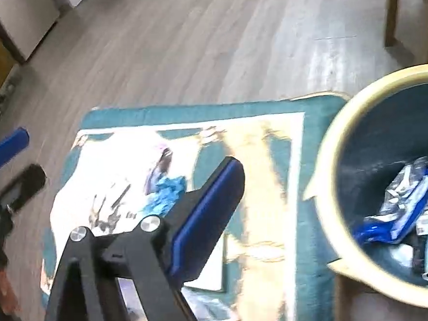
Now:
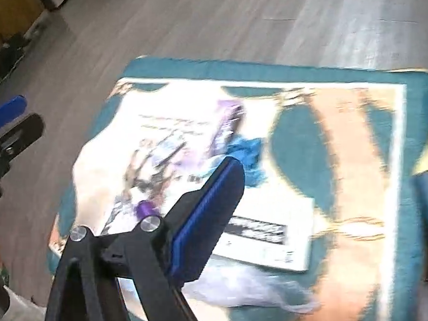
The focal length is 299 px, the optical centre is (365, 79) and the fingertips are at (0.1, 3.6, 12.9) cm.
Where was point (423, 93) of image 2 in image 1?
[323, 117]
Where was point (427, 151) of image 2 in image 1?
[314, 177]
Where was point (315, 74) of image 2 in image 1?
[228, 110]
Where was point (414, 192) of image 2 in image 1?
[310, 216]
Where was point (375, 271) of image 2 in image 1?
[281, 289]
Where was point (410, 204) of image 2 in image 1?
[307, 226]
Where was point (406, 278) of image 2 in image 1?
[309, 296]
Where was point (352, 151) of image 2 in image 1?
[257, 180]
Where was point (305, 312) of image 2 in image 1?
out of view
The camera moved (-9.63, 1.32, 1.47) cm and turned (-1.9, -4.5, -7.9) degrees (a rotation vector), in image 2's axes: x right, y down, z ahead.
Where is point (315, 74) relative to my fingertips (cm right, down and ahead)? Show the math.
In image 1: (228, 110)
Lens distortion: too large to triangulate
Estimated depth ≈ 37.0 cm
Right of the camera = (x - centre x) * depth / focal length = (315 - 365) * 37.0 / 299 = -6.2 cm
Down from the camera = (y - centre y) * depth / focal length = (74 - 79) * 37.0 / 299 = -0.6 cm
Offset = (right, down, depth) - fingertips = (-6.2, -0.6, 37.0) - (0.1, 3.6, 12.9) = (-6.3, -4.2, 24.1) cm
Would closing now pinch that exact spot? no
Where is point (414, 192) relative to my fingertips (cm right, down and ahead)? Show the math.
In image 1: (310, 216)
Lens distortion: too large to triangulate
Estimated depth ≈ 26.4 cm
Right of the camera ≈ 4.6 cm
Down from the camera ≈ 10.7 cm
Offset = (right, down, depth) - fingertips = (4.6, 10.7, 26.4) - (0.1, 3.6, 12.9) = (4.5, 7.1, 13.5) cm
Would closing now pinch that exact spot? no
